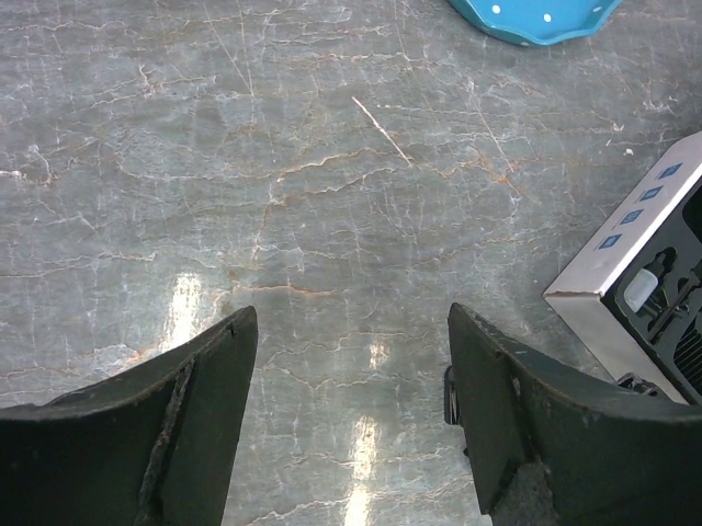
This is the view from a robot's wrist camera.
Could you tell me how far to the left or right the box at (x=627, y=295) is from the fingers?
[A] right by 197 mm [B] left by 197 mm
A
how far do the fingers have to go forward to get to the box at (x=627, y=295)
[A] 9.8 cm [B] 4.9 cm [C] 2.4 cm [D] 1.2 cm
A
